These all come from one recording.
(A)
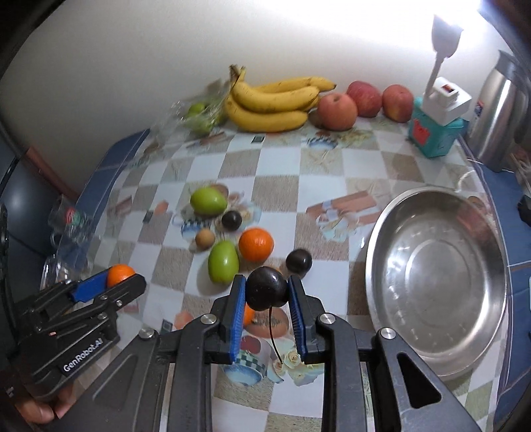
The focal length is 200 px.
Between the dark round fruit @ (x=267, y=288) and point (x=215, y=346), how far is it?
0.051 metres
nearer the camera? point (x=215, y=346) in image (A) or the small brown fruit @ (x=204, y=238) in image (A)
point (x=215, y=346) in image (A)
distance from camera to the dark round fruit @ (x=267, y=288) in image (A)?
0.112 metres
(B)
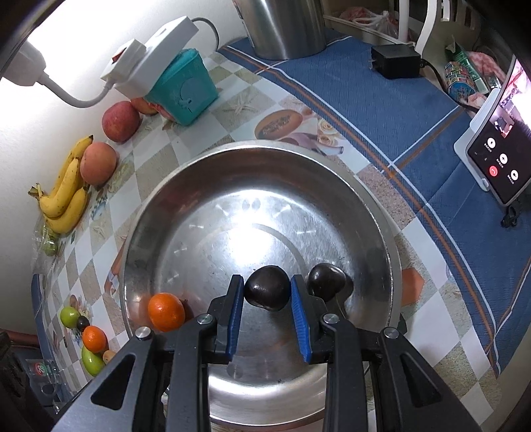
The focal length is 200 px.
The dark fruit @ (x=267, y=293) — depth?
0.113 metres
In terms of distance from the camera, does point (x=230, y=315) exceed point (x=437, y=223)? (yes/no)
no
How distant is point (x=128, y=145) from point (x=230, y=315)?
0.339 metres
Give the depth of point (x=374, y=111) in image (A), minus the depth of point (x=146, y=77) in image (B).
0.165 metres
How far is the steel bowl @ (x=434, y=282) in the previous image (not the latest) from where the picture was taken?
0.174 metres
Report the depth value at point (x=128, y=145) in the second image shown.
0.270 metres
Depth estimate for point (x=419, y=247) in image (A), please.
0.199 metres
